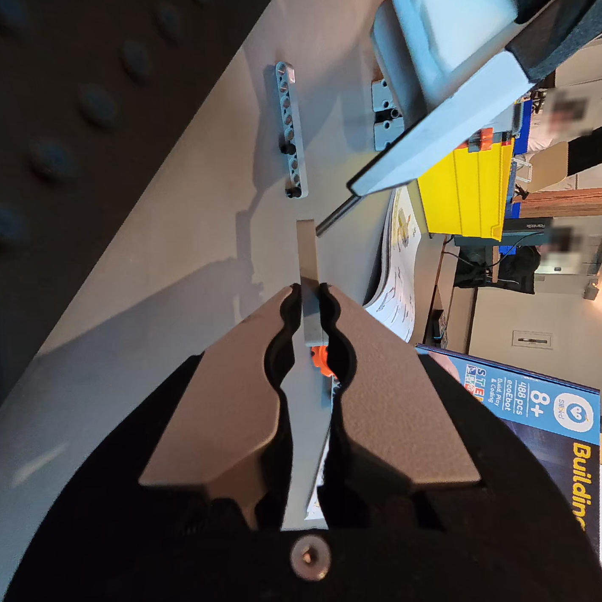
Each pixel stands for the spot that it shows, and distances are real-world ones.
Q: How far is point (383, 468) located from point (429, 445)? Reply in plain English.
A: Taking depth into account, point (383, 468) and point (429, 445) are 0.012 m apart.
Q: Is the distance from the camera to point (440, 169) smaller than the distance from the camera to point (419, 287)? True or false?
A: true
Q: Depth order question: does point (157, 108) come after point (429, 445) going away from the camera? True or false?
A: true
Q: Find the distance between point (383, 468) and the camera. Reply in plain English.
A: The camera sees point (383, 468) at a depth of 0.064 m.
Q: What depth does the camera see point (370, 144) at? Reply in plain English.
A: As far as I can tell, point (370, 144) is 0.321 m from the camera.
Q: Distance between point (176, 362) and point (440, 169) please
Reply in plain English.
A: A straight line from point (176, 362) to point (440, 169) would be 0.406 m long.
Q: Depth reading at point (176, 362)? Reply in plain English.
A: From the viewpoint of this photo, point (176, 362) is 0.152 m away.
